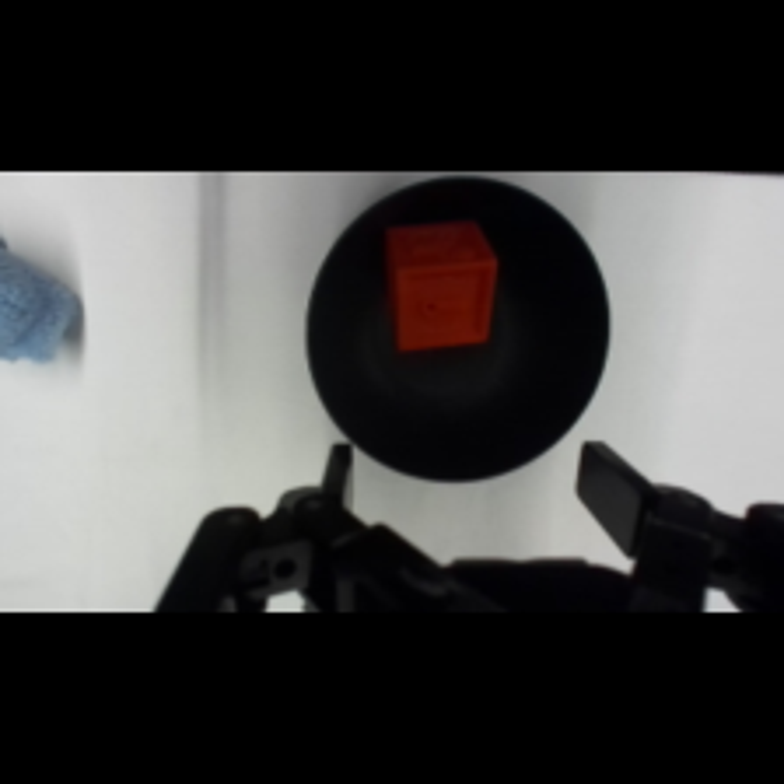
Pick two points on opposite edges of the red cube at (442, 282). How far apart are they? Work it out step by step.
Physical size ≈ 6.8 cm
Edge pixels: (437, 226), (449, 345)
Size in pixels = sqrt((449 - 437)^2 + (345 - 226)^2) = 120 px
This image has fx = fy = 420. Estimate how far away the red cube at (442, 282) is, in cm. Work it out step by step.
Distance from the camera = focal length * physical size / size in pixels = 420 * 6.8 / 120 = 23.8 cm
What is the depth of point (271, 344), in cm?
30.0
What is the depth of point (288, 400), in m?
0.307
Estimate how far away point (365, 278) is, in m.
0.273
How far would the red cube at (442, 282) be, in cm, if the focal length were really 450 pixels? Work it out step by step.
Distance from the camera = focal length * physical size / size in pixels = 450 * 6.8 / 120 = 25.5 cm
